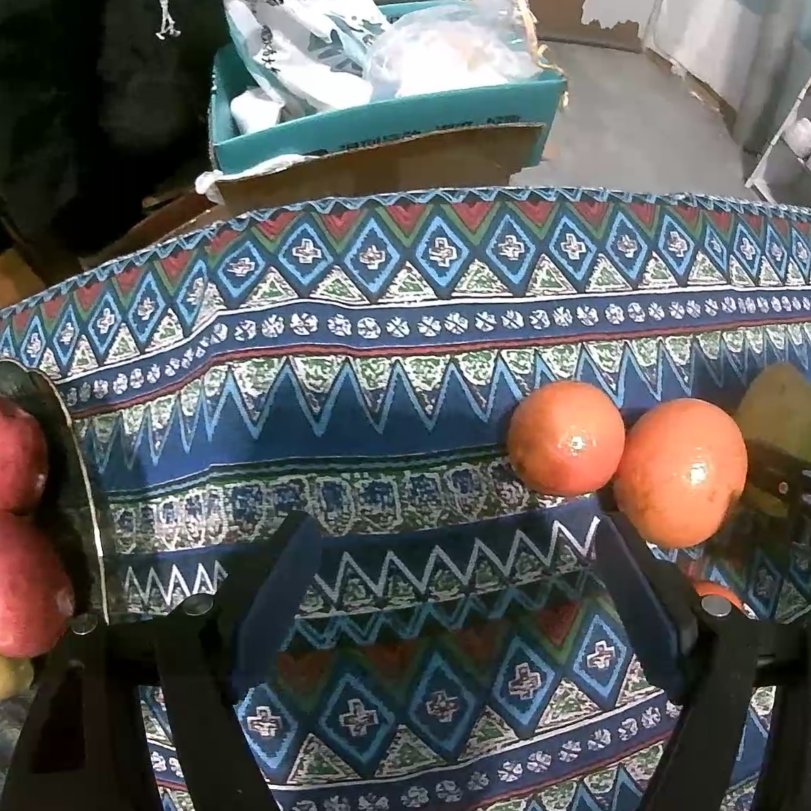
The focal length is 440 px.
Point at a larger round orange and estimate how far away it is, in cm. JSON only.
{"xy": [680, 477], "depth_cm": 14.0}
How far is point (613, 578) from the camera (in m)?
0.093
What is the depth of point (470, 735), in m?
0.133
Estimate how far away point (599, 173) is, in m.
0.814
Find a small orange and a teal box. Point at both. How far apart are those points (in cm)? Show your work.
Small orange: pixel (566, 429), depth ≈ 15.2 cm
Teal box: pixel (535, 100), depth ≈ 35.4 cm
Gap across the image ≈ 31.3 cm
Depth gap = 35.4 − 15.2 = 20.2 cm
Total distance = √(gap across the image² + depth gap²) = √(31.3² + 20.2²) = 37.3 cm
